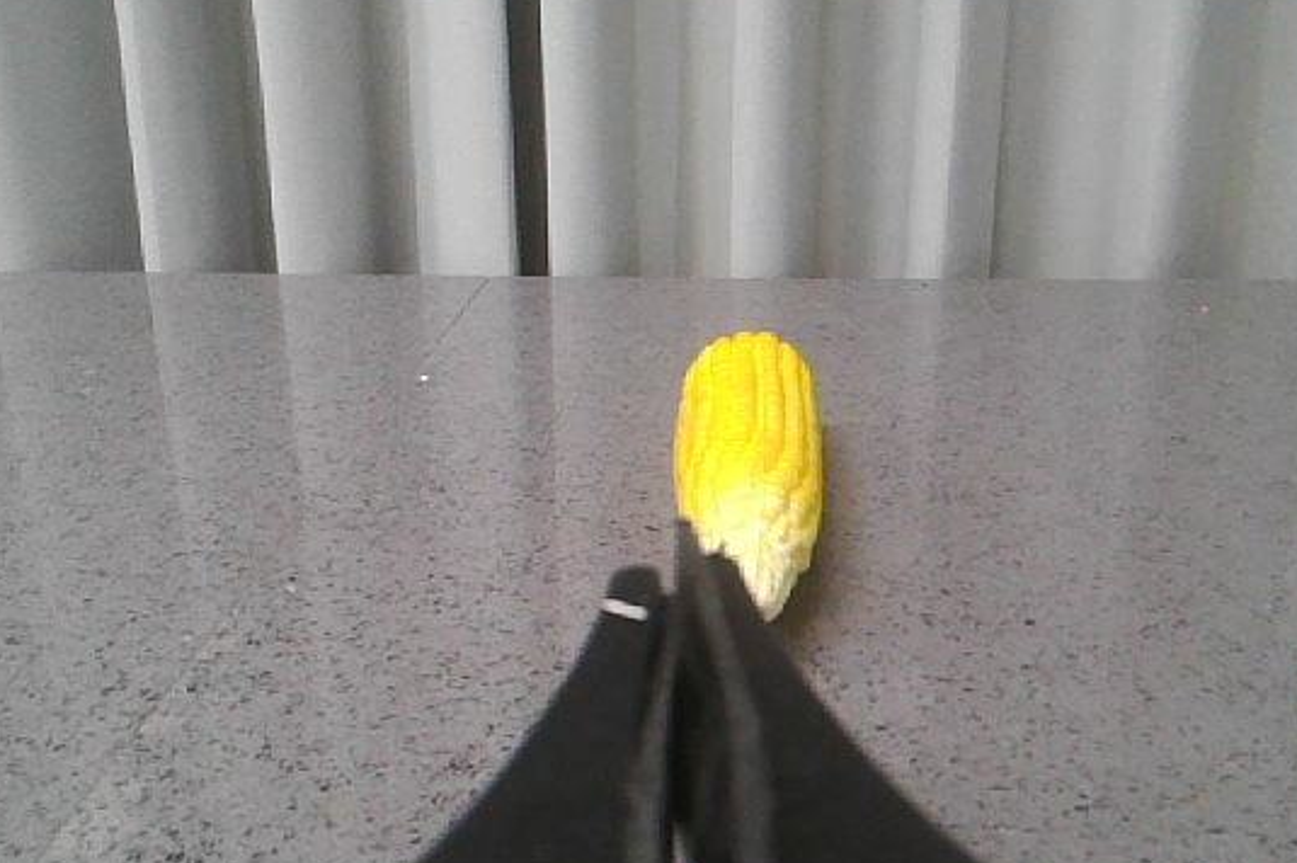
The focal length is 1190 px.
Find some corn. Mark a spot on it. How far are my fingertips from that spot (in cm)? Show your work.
Where the fingertips would meet: at (689, 653), depth: about 11.7 cm
Corn: at (750, 427), depth: about 37.9 cm
Forward = object depth - fingertip depth = 37.9 - 11.7 = 26.2 cm
Right of the fingertips: about 2.6 cm
Down from the fingertips: about 0.1 cm
Straight-line distance = sqrt(forward^2 + right^2 + down^2) = sqrt(26.2^2 + 2.6^2 + 0.1^2) = 26.3 cm
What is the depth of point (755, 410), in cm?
39.3
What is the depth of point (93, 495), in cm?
43.6
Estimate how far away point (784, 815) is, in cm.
7.2
